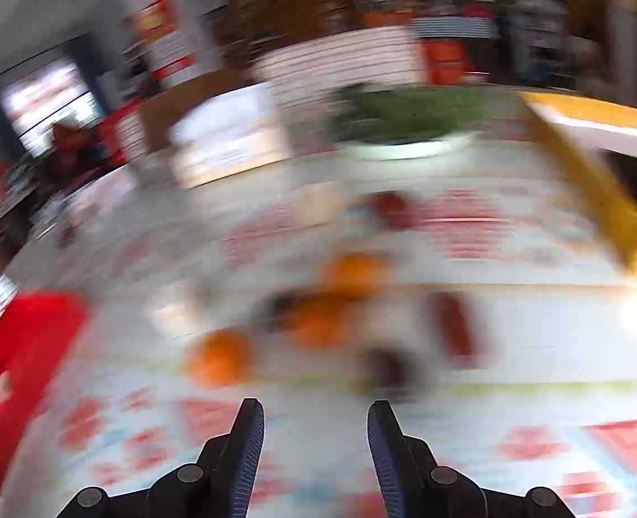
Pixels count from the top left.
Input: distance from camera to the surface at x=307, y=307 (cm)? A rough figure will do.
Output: 19 cm.
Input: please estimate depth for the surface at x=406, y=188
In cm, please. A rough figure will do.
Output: 31 cm.
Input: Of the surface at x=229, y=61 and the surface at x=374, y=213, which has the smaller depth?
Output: The surface at x=374, y=213.
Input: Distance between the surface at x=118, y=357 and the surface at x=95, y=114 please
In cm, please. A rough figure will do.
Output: 729 cm.
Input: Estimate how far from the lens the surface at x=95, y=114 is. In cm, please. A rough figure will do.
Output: 535 cm.
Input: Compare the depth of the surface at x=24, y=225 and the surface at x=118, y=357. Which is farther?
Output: The surface at x=24, y=225.
